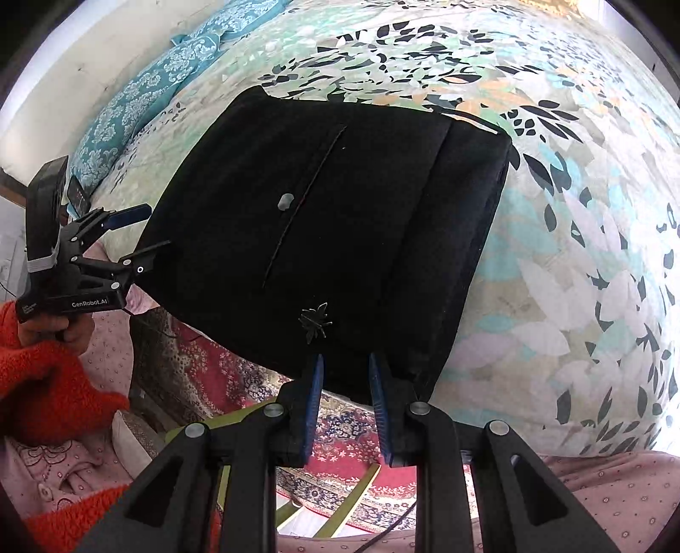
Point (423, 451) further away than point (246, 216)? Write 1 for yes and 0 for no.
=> 0
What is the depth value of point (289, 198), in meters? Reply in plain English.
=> The z-distance from the camera to point (289, 198) is 0.162 metres.
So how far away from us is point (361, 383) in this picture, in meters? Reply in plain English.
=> Seen from the camera, point (361, 383) lies at a depth of 0.124 metres.
